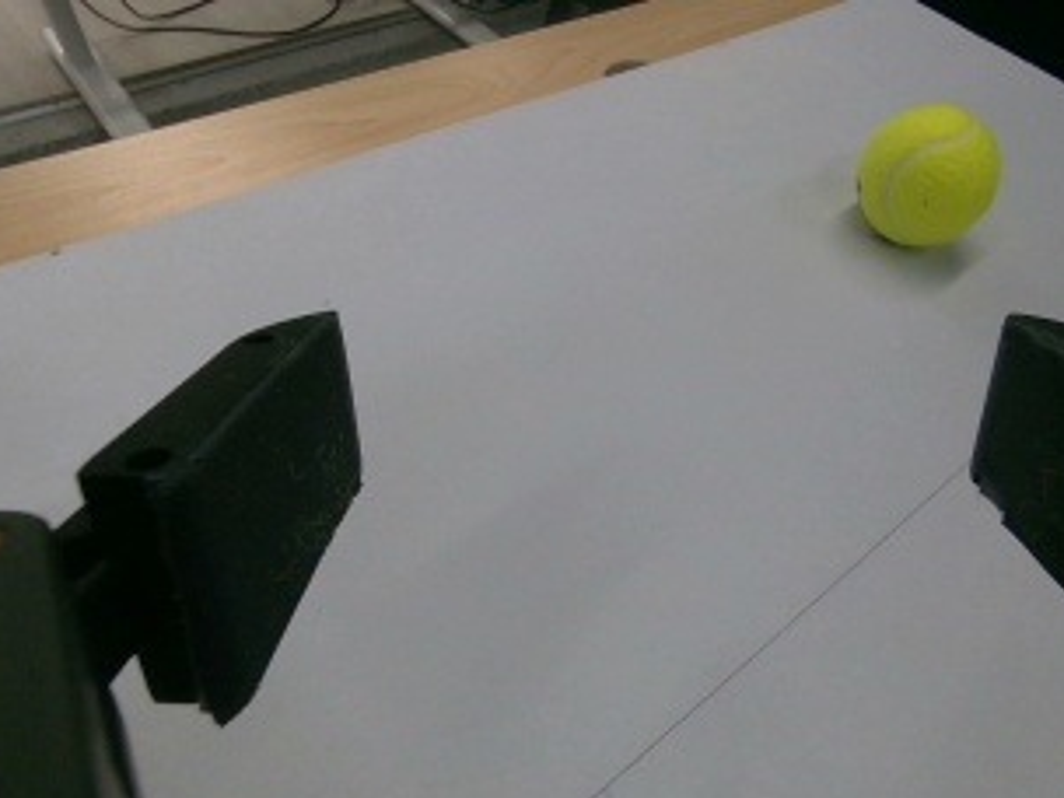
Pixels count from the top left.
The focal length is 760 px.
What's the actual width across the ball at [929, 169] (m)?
Around 0.062m, I'd say.
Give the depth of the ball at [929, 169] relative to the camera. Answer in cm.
The camera is 34.5cm from the ball at [929, 169].
